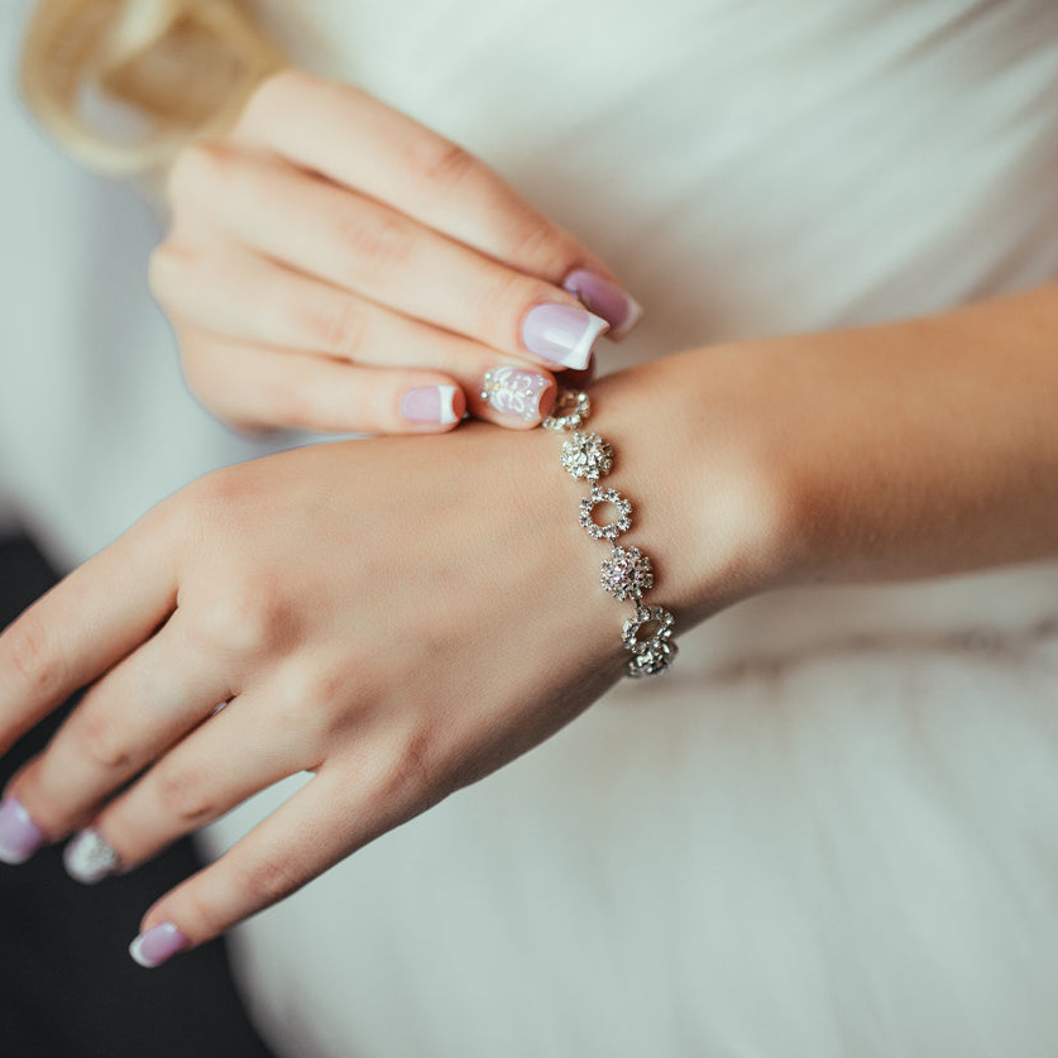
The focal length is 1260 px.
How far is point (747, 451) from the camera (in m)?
0.269
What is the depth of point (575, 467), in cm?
26.4
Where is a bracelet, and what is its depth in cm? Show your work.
Position in the image: (618, 561)
Opposite edges: (564, 391), (660, 670)
Span in the image = sqrt((660 - 564)^2 + (670 - 391)^2) = 295 px
Real span: about 6.2 cm
Depth = focal length * real span / span in the image = 1260 * 6.2 / 295 = 26.5 cm
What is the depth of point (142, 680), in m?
0.261
